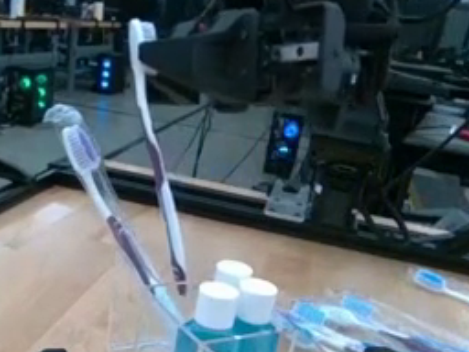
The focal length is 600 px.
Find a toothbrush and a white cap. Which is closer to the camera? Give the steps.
Toothbrush: pixel (427, 277), depth ≈ 64.5 cm
White cap: pixel (215, 312), depth ≈ 32.7 cm
Depths: 32.7 < 64.5
Closer to the camera: white cap
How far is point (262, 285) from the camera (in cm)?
33.6
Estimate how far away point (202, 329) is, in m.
0.336
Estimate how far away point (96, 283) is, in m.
0.520
